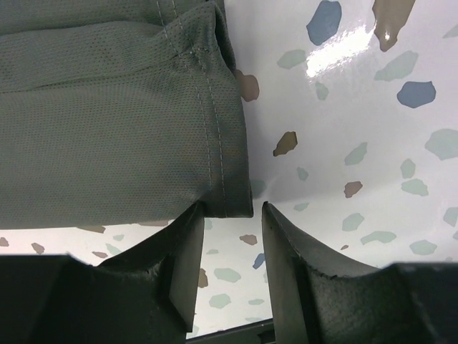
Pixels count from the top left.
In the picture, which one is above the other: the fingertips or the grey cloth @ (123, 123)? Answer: The grey cloth @ (123, 123)
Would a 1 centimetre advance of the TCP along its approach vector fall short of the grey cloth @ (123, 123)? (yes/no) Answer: Yes
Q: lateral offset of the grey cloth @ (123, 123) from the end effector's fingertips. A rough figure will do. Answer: 5 centimetres to the left
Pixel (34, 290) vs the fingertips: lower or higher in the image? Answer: Lower
